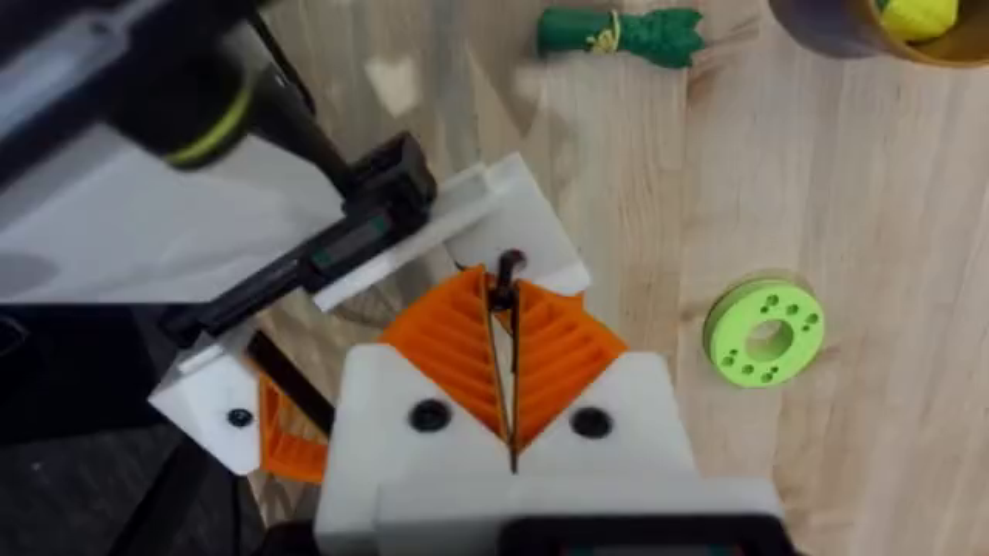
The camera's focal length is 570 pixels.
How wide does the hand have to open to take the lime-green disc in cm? 8.6
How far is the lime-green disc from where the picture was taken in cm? 44.3
